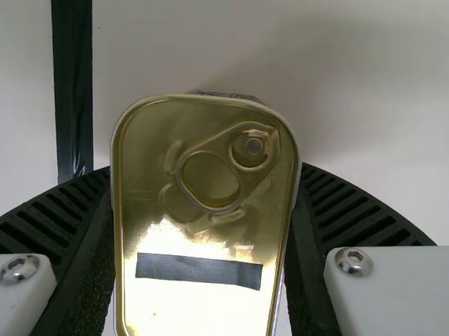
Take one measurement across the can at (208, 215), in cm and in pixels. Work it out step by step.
Actual span: about 5.3 cm
Endpoints: (114, 215), (289, 215)
Apparent span = 289 - 114 = 175 px
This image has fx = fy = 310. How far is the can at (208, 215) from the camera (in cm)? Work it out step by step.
Depth = focal length * actual span / apparent span = 310 * 5.3 / 175 = 9.4 cm
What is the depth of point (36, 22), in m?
0.138
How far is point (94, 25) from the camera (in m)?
0.137
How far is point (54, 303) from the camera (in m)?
0.062
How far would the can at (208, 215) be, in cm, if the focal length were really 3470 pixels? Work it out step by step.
Depth = focal length * actual span / apparent span = 3470 * 5.3 / 175 = 105.1 cm
